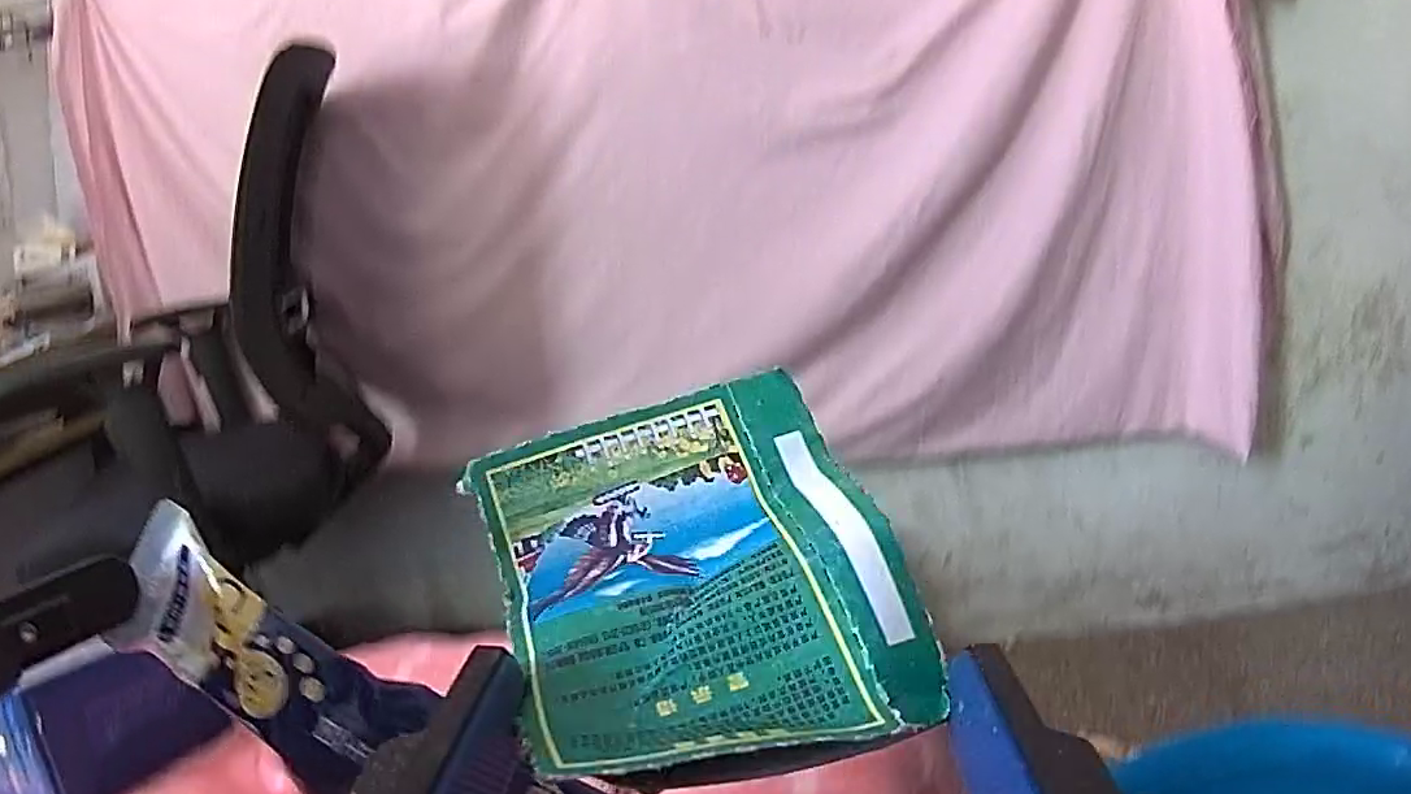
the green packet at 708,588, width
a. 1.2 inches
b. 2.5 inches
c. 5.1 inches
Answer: b
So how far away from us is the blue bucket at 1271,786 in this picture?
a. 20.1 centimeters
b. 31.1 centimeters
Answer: b
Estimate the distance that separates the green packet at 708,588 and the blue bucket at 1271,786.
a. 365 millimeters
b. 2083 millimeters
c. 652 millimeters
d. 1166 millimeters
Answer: a
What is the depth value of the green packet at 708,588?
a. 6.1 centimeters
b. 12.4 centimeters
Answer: b
